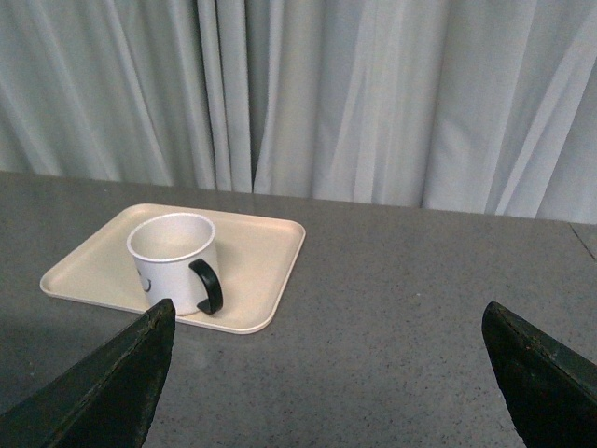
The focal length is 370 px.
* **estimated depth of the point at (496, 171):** 56 centimeters
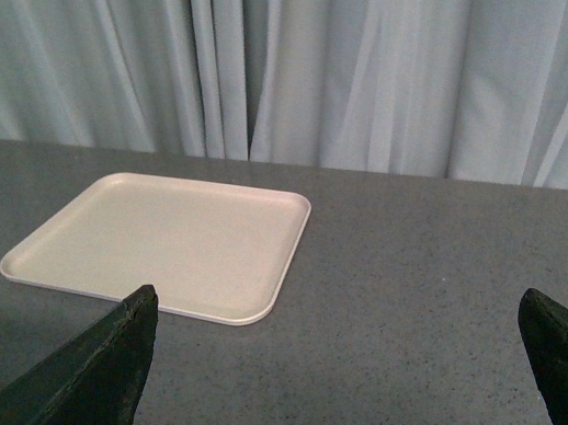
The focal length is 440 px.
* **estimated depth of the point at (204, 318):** 42 centimeters
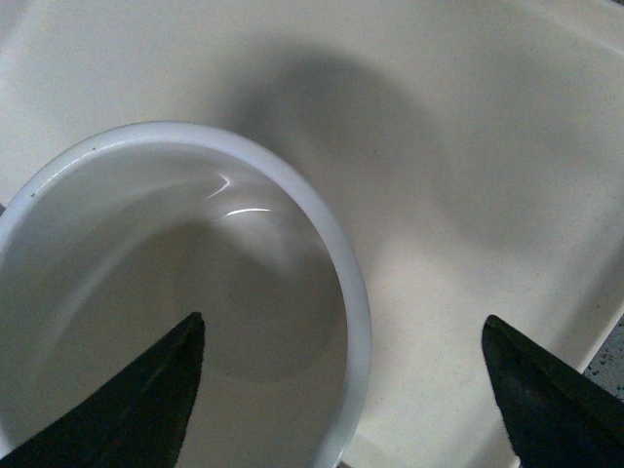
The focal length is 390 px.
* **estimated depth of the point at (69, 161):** 9 centimeters
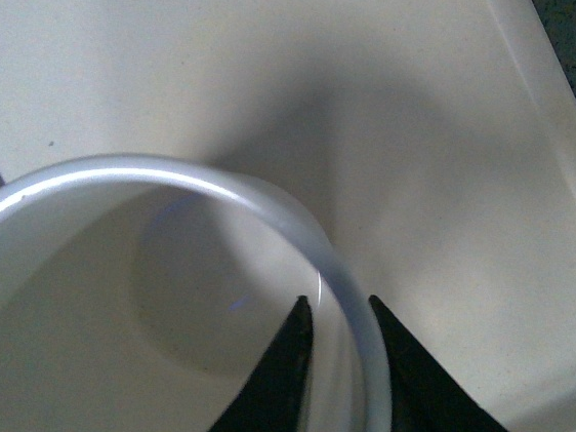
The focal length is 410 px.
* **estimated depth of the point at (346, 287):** 7 centimeters
